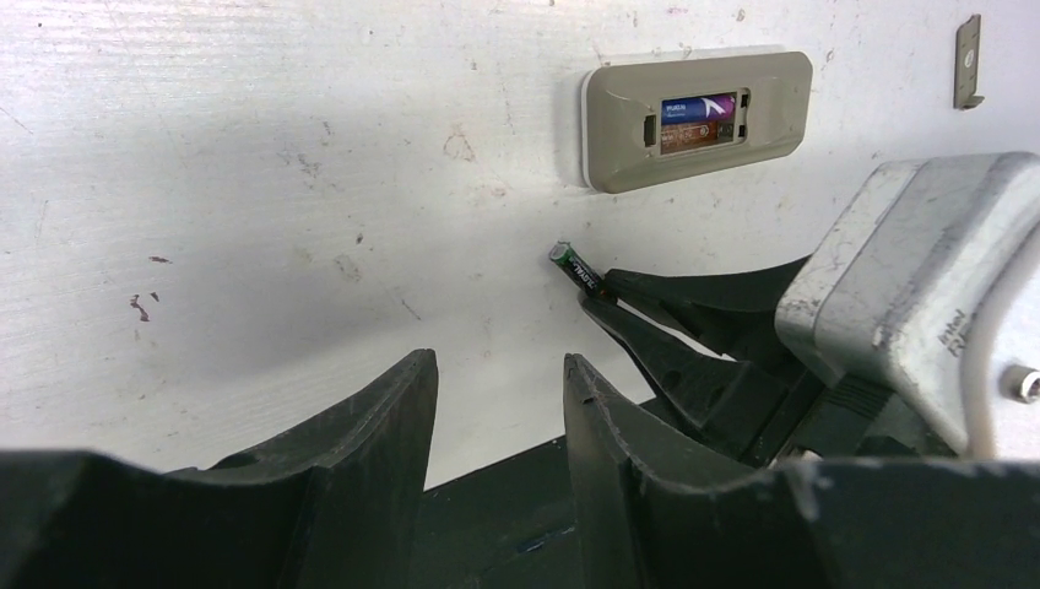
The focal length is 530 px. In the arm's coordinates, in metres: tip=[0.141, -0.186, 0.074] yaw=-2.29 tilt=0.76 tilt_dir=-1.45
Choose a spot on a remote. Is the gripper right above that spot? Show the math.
Remote: pixel (697, 117)
Where the gripper would land: (411, 295)
Gap right in the picture: about 0.122 m
Gap up in the picture: about 0.064 m
Picture right, in the arm's axes = (cos(yaw), sin(yaw)) = (cos(-2.29), sin(-2.29)) = (-0.659, -0.752)
Picture up, in the arm's axes = (-sin(yaw), cos(yaw)) = (0.752, -0.659)
Move = gap right * picture right + gap up * picture up = 0.122 * (-0.659, -0.752) + 0.064 * (0.752, -0.659) = (-0.032, -0.134) m
New position = tip + move = (0.141, -0.186) + (-0.032, -0.134) = (0.109, -0.320) m
Distance to move = sqrt((-0.032)^2 + (-0.134)^2) = 0.138 m
Lined up (within 0.02 m)? 0.138 >= 0.02, so no
